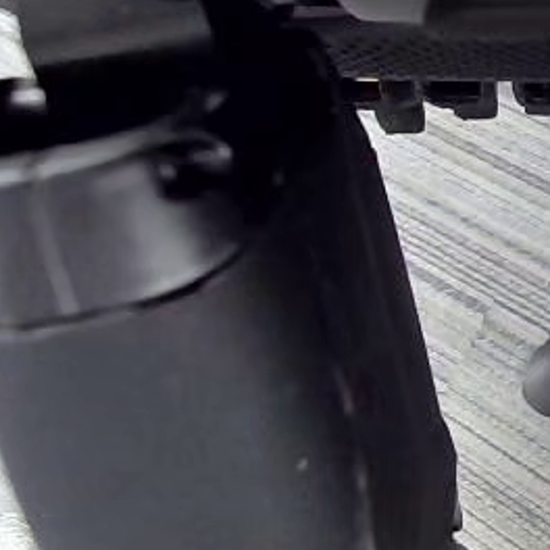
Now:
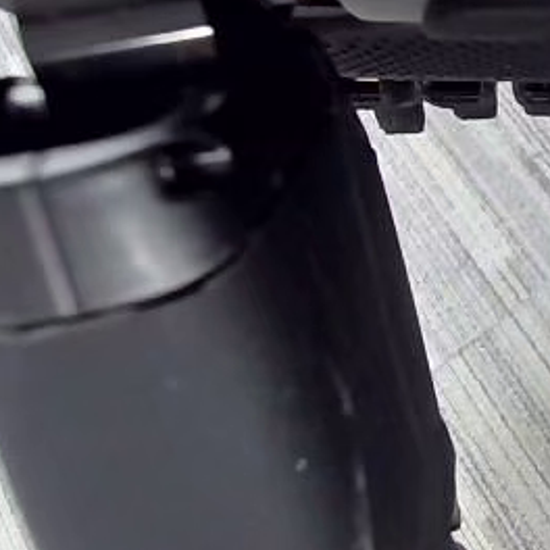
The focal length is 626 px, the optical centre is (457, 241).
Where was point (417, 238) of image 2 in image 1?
hidden
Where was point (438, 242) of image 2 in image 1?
hidden
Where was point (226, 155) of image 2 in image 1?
on the gripper
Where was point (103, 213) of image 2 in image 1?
moved
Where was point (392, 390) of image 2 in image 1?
on the gripper
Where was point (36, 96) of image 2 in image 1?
on the gripper
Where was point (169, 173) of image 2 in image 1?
on the gripper
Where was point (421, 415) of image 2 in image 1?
on the gripper
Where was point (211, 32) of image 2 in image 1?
on the gripper
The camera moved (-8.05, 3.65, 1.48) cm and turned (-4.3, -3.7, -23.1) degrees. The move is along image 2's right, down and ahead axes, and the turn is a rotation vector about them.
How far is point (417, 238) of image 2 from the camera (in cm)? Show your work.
In image 1: hidden, so can't triangulate
Depth ≈ 62.4 cm
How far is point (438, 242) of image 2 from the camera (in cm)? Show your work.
In image 1: hidden, so can't triangulate
Depth ≈ 61.7 cm
